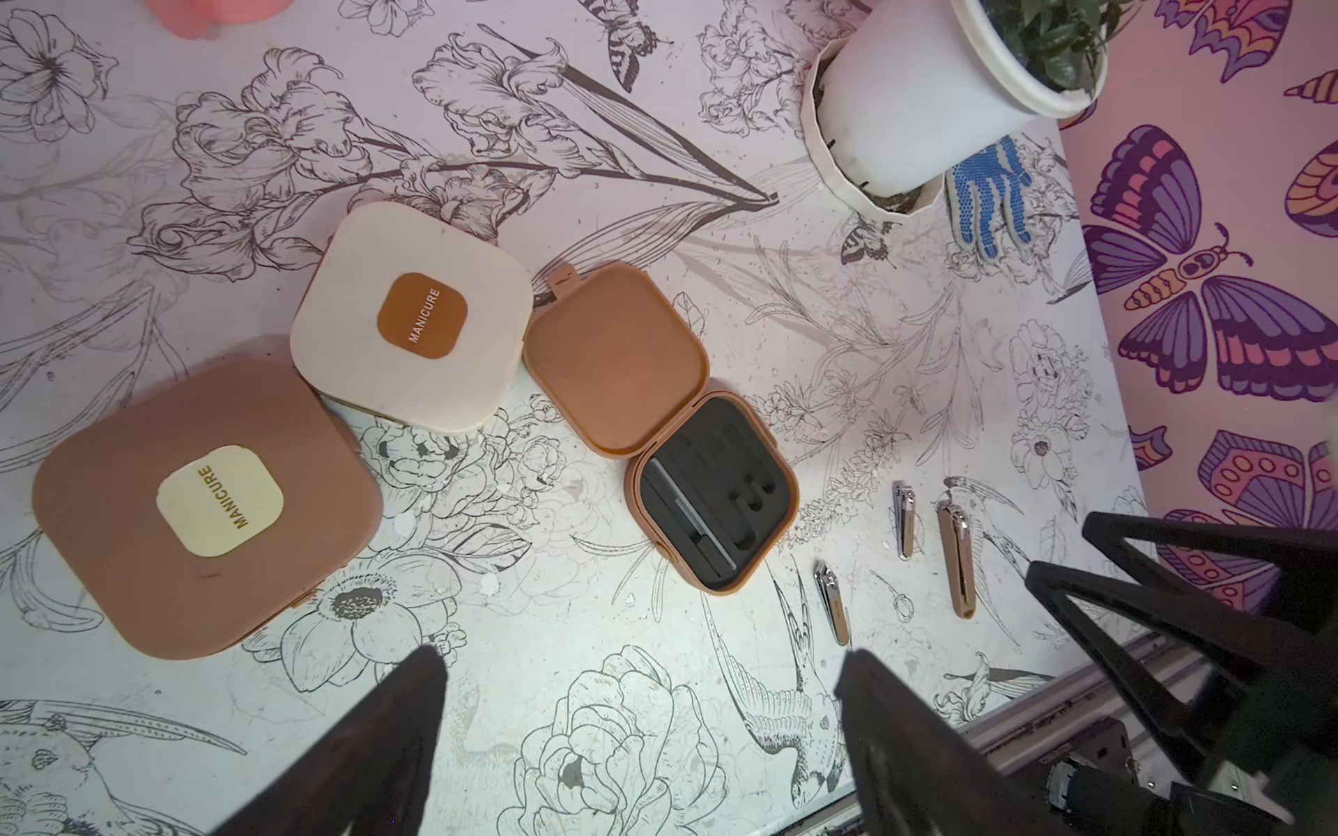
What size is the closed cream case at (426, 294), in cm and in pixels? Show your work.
True size ~ 10.8 cm
Edge pixels: (375, 413), (456, 229)
Size in pixels = sqrt((456 - 375)**2 + (413 - 229)**2) = 201 px
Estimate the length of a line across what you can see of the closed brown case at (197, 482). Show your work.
True size ~ 10.6 cm
Edge pixels: (142, 402), (282, 607)
Size in pixels = sqrt((282 - 142)**2 + (607 - 402)**2) = 248 px
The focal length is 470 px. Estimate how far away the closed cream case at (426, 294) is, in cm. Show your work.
Distance = focal length * true size / size in pixels = 470 * 10.8 / 201 = 25.3 cm
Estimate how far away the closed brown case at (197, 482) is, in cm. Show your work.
Distance = focal length * true size / size in pixels = 470 * 10.6 / 248 = 20.1 cm
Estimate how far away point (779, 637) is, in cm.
33.5
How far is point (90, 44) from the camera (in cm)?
24.2
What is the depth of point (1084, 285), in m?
0.543
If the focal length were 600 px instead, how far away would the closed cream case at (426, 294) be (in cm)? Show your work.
Distance = focal length * true size / size in pixels = 600 * 10.8 / 201 = 32.2 cm
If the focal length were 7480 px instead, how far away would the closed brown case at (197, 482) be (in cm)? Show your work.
Distance = focal length * true size / size in pixels = 7480 * 10.6 / 248 = 319.7 cm
